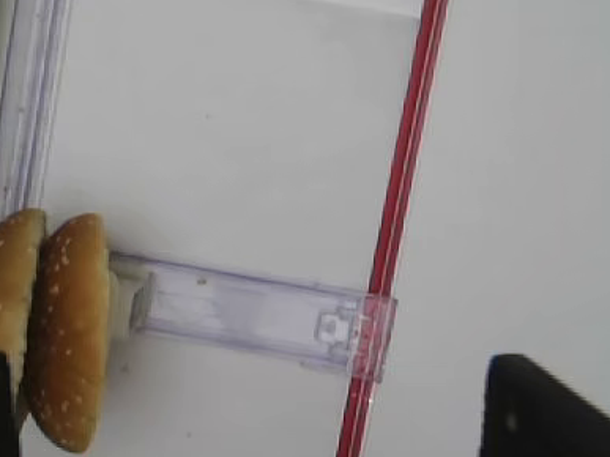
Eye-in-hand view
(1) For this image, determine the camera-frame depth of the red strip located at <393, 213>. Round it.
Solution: approximately 35 cm
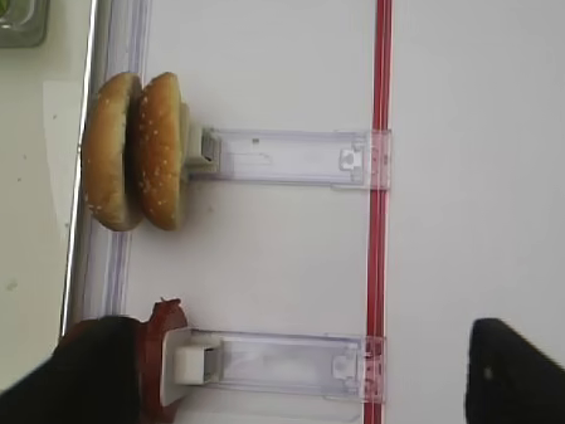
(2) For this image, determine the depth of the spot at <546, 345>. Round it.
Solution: approximately 36 cm
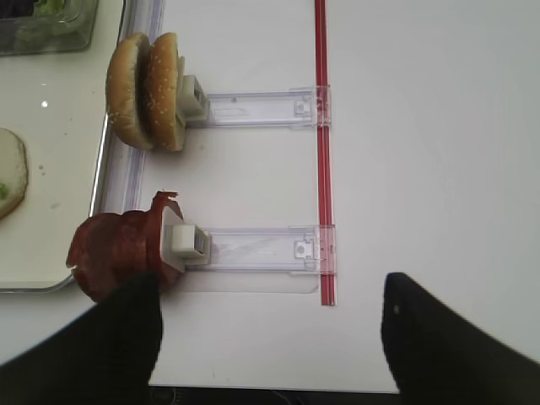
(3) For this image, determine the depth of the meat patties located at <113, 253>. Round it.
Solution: approximately 28 cm
